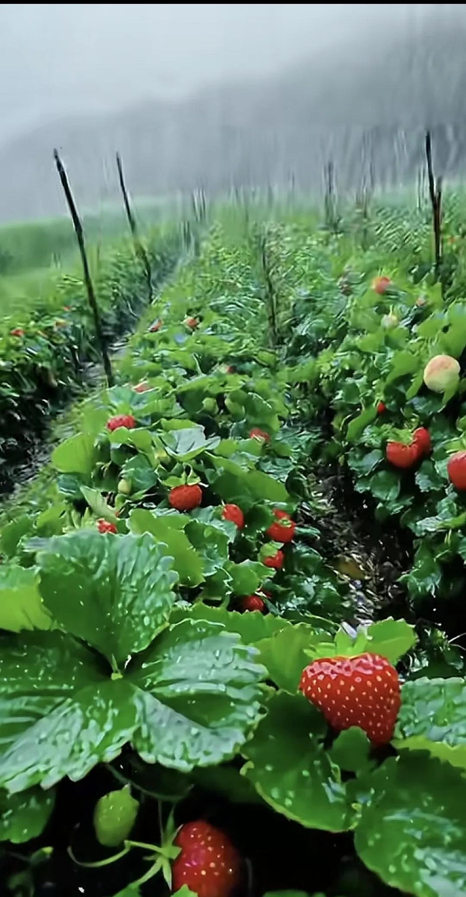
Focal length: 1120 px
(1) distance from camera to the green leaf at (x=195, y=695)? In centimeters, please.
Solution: 41.2 cm
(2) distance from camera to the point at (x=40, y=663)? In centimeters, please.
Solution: 43.2 cm
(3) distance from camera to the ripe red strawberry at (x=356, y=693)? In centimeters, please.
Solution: 41.5 cm
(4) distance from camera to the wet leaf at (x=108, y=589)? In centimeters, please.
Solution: 44.5 cm
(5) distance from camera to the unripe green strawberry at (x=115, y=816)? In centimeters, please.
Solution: 40.7 cm
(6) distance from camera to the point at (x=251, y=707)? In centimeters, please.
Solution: 40.4 cm
